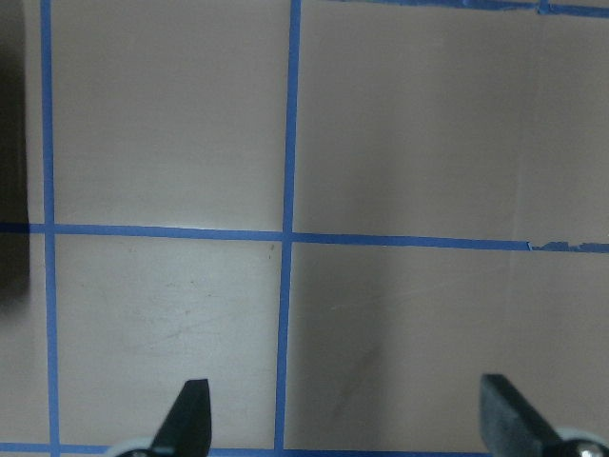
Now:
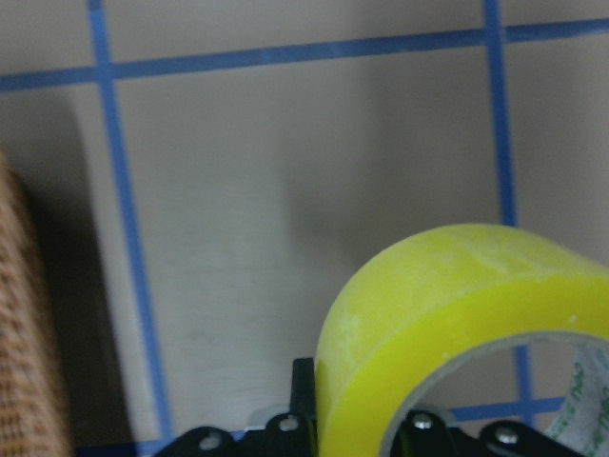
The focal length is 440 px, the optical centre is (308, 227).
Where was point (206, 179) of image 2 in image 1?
[100, 58]
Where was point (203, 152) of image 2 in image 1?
[100, 40]
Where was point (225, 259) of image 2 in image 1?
[107, 113]
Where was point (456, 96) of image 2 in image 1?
[266, 28]
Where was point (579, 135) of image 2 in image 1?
[343, 65]
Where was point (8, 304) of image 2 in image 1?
out of view
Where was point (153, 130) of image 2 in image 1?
[69, 21]
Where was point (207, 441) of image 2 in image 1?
on the gripper
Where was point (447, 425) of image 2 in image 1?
on the gripper
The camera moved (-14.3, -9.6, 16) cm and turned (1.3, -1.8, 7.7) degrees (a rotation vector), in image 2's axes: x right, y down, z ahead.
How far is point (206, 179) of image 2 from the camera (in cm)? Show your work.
Match in image 1: (100, 58)
Lens distortion: small
Without the rotation = (100, 58) rotated by (-1.3, 1.8, -7.7) degrees = (99, 99)
Parallax in x = 99 - 206 = -107 px
Pixels from centre = 99 - 308 = -209 px
Depth = (focal length × move right - pixels from centre × move ahead) / parallax = (440 × (-14.3) - (-209) × 16) / (-107) = (-6292 - (-3344)) / (-107) = -2948 / (-107) = 27.6 cm
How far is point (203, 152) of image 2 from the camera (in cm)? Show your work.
Match in image 1: (100, 40)
Lens distortion: small
Without the rotation = (100, 40) rotated by (-1.3, 1.8, -7.7) degrees = (96, 82)
Parallax in x = 96 - 203 = -107 px
Pixels from centre = 96 - 308 = -212 px
Depth = (focal length × move right - pixels from centre × move ahead) / parallax = (440 × (-14.3) - (-212) × 16) / (-107) = (-6292 - (-3392)) / (-107) = -2900 / (-107) = 27.1 cm
